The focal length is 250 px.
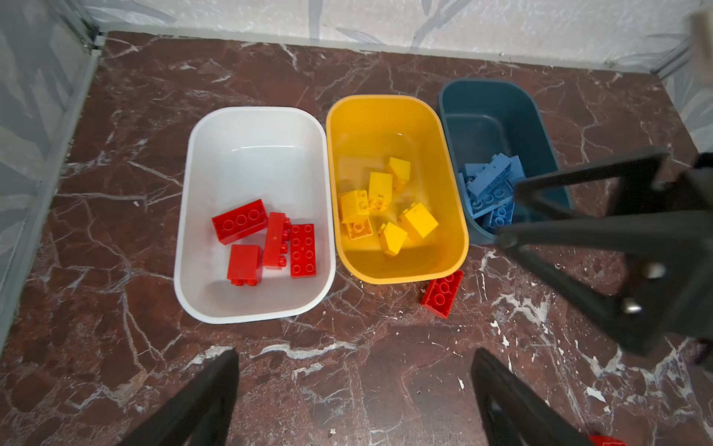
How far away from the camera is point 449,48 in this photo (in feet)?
1.72

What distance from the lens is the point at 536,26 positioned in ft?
1.63

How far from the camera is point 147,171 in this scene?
0.35m

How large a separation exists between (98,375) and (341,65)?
524 mm

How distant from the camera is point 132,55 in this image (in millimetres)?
403

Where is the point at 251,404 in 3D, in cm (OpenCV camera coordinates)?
(-11.7, 19.3, 28.2)

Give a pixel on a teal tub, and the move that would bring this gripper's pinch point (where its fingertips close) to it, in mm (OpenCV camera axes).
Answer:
(485, 100), offset (222, -242, 329)

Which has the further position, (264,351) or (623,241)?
(264,351)

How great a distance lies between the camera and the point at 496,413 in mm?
81

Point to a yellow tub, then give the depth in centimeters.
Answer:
(381, 115), 38.4 centimeters

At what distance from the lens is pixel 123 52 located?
1.325ft

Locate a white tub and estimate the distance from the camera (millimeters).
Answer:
[253, 127], 348 millimeters

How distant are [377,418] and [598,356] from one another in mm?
322

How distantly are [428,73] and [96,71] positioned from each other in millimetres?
549

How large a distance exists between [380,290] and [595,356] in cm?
31.4

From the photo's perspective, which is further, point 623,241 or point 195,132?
point 195,132

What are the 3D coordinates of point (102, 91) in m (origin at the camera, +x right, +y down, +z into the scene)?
(-0.383, -0.184, 0.378)

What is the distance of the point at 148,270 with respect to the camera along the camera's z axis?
0.31 m

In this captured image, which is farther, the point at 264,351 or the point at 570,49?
the point at 570,49

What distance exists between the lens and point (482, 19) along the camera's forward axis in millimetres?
481
